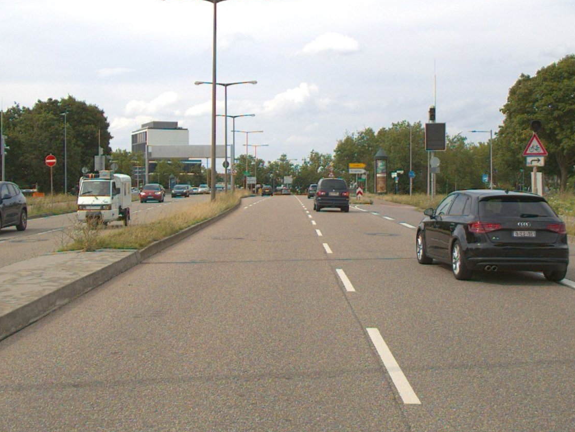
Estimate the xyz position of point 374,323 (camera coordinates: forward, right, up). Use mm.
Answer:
(9115, 942, -1109)

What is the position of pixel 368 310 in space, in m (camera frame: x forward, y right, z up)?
(10.04, 0.96, -1.08)

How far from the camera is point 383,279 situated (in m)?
13.2

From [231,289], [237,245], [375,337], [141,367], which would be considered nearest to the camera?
[141,367]

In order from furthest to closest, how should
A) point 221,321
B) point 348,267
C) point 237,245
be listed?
point 237,245
point 348,267
point 221,321

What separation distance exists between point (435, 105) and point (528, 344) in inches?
1825

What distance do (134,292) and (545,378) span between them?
6.05 meters

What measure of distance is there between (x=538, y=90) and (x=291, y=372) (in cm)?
6687

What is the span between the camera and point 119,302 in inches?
407

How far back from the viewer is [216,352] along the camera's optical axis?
24.5ft

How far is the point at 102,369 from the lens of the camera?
673cm

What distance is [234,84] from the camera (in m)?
74.9

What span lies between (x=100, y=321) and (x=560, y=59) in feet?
234

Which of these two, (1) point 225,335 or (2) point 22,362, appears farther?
(1) point 225,335

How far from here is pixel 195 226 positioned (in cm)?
2441

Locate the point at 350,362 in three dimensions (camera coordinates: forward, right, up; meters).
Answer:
(7.16, 0.53, -1.19)

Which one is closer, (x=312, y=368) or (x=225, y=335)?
(x=312, y=368)

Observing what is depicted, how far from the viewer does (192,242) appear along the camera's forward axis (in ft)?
66.9

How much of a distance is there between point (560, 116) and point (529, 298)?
64248 mm

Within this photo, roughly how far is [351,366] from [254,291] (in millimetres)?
4542

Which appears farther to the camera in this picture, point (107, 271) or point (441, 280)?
point (441, 280)

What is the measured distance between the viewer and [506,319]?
31.3ft

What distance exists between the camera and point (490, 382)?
21.9 feet
